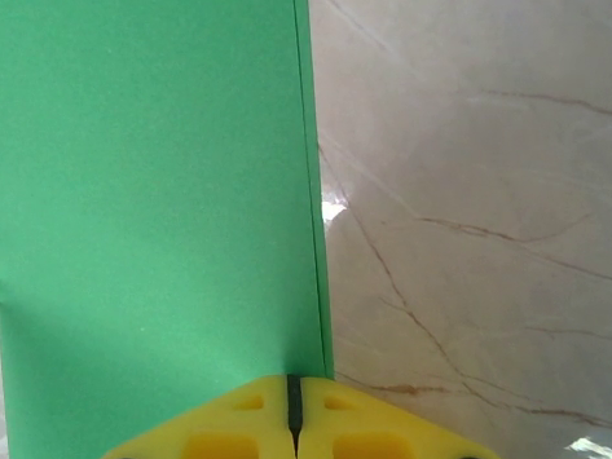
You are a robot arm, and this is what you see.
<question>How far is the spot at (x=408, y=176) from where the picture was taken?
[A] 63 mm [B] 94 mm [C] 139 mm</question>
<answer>A</answer>
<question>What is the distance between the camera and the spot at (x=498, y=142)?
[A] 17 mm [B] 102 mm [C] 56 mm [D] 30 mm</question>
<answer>C</answer>
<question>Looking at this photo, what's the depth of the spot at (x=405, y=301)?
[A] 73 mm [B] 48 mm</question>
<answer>A</answer>
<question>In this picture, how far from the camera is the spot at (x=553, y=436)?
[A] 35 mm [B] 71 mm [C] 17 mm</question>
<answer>B</answer>
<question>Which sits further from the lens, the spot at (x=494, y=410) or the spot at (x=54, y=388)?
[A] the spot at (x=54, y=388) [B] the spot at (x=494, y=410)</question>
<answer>A</answer>
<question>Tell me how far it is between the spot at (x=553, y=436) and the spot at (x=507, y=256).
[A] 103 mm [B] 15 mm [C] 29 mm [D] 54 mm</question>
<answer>C</answer>
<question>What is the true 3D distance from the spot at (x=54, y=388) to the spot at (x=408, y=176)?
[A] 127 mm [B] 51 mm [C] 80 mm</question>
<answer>A</answer>
